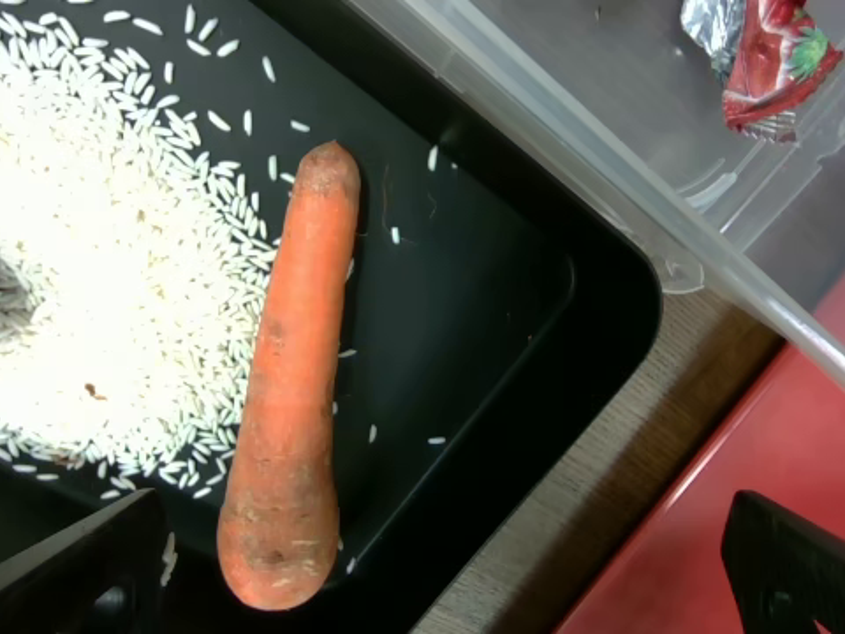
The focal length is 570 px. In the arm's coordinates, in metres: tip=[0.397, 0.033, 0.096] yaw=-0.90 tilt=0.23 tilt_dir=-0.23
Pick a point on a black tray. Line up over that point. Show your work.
Black tray: at (504, 310)
Going straight down, the gripper lands at: (395, 323)
Error right in the image ≈ 0.038 m
Error up in the image ≈ 0.003 m
Image right, in the arm's axes = (cos(yaw), sin(yaw)) = (cos(-0.90), sin(-0.90)) = (0.622, -0.783)
Image up, in the arm's axes = (-sin(yaw), cos(yaw)) = (0.783, 0.622)
Move = error right × image right + error up × image up = 0.038 × (0.622, -0.783) + 0.003 × (0.783, 0.622) = (0.026, -0.028) m
New position = tip + move = (0.397, 0.033) + (0.026, -0.028) = (0.423, 0.005) m
Distance to move = √(0.026² + (-0.028)²) = 0.038 m
Lined up before the move (within 0.02 m)? 0.038 ≥ 0.02, so no
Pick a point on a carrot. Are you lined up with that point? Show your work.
Carrot: at (277, 536)
Going straight down, the gripper lands at: (395, 323)
Error right in the image ≈ -0.039 m
Error up in the image ≈ -0.054 m
Image right, in the arm's axes = (cos(yaw), sin(yaw)) = (cos(-0.90), sin(-0.90)) = (0.622, -0.783)
Image up, in the arm's axes = (-sin(yaw), cos(yaw)) = (0.783, 0.622)
Move = error right × image right + error up × image up = -0.039 × (0.622, -0.783) + (-0.054) × (0.783, 0.622) = (-0.067, -0.003) m
New position = tip + move = (0.397, 0.033) + (-0.067, -0.003) = (0.330, 0.030) m
Distance to move = √((-0.067)² + (-0.003)²) = 0.067 m
Lined up (within 0.02 m)? 0.067 ≥ 0.02, so no
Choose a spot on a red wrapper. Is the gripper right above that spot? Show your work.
Red wrapper: at (789, 55)
Going straight down, the gripper lands at: (395, 323)
Error right in the image ≈ 0.108 m
Error up in the image ≈ 0.083 m
Image right, in the arm's axes = (cos(yaw), sin(yaw)) = (cos(-0.90), sin(-0.90)) = (0.622, -0.783)
Image up, in the arm's axes = (-sin(yaw), cos(yaw)) = (0.783, 0.622)
Move = error right × image right + error up × image up = 0.108 × (0.622, -0.783) + 0.083 × (0.783, 0.622) = (0.132, -0.033) m
New position = tip + move = (0.397, 0.033) + (0.132, -0.033) = (0.529, 0.000) m
Distance to move = √(0.132² + (-0.033)²) = 0.136 m
Lined up (within 0.02 m)? 0.136 ≥ 0.02, so no
